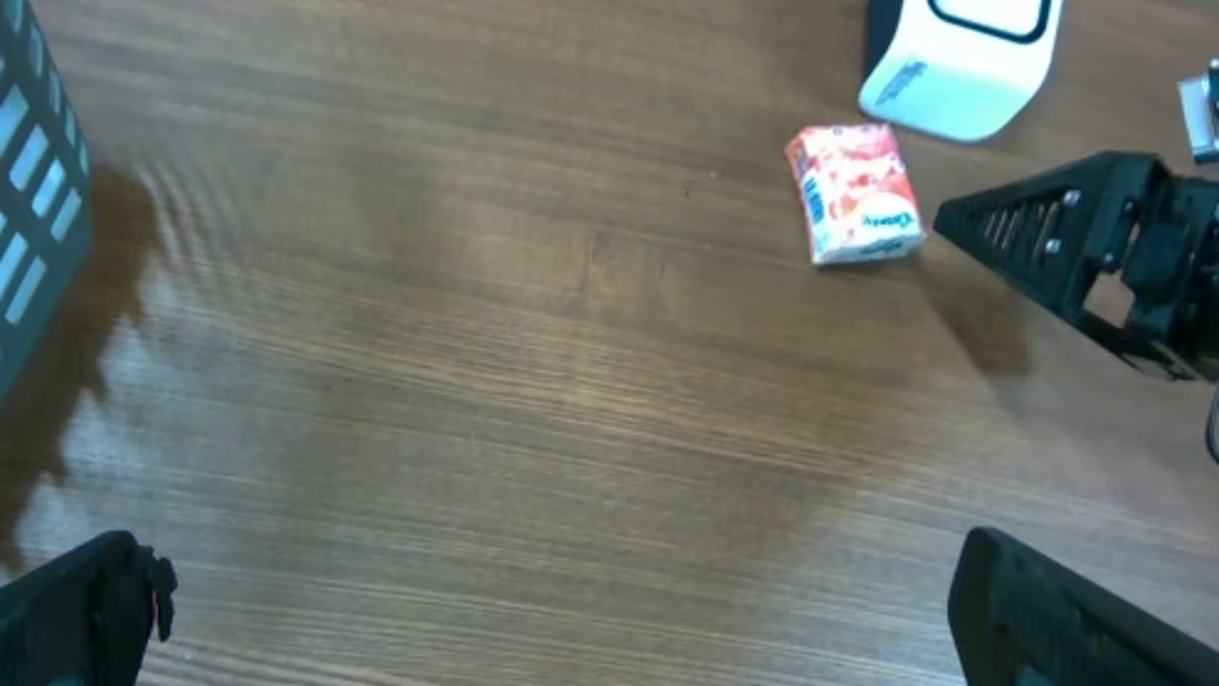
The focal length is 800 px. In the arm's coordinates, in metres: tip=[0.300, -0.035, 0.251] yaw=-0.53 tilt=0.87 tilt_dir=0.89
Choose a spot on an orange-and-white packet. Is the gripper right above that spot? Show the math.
Orange-and-white packet: at (857, 193)
Spot straight below the gripper: (439, 609)
Gap right in the picture ≈ 0.200 m
Gap up in the picture ≈ 0.199 m
Picture right, in the arm's axes = (cos(yaw), sin(yaw)) = (cos(-0.53), sin(-0.53)) = (0.863, -0.506)
Picture up, in the arm's axes = (-sin(yaw), cos(yaw)) = (0.506, 0.863)
Move = gap right · picture right + gap up · picture up = 0.200 · (0.863, -0.506) + 0.199 · (0.506, 0.863) = (0.273, 0.071) m
Goal = tip + move = (0.300, -0.035) + (0.273, 0.071) = (0.573, 0.036) m
Distance to move = √(0.273² + 0.071²) = 0.282 m
Lined up (within 0.02 m)? 0.282 ≥ 0.02, so no
